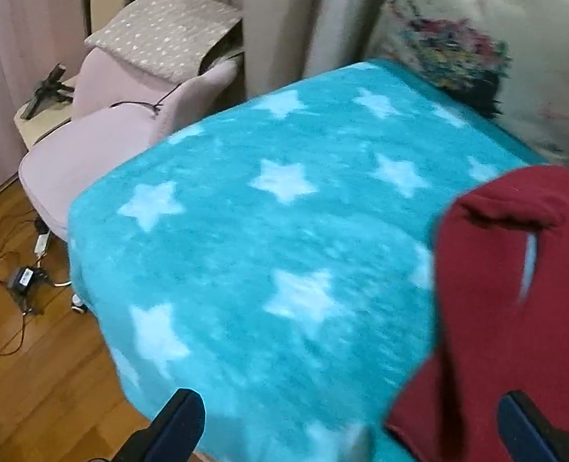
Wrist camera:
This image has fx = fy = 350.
Along the camera's viewing axis, the turquoise star blanket at (250, 259) is 248 mm out.
Along the camera's viewing axis, the pink chair at (83, 157) is 773 mm out.
Along the camera's viewing axis, the surface at (473, 56) is 348 mm out.
Along the camera's viewing axis, the printed pillow at (523, 32) is 275 mm out.
Along the camera's viewing axis, the surface at (311, 444) is 173 mm out.
Along the camera's viewing axis, the surface at (144, 74) is 898 mm out.
Measured from the camera, the surface at (270, 181) is 298 mm away.
The turquoise star blanket at (250, 259) and the printed pillow at (523, 32) are 371 mm apart.
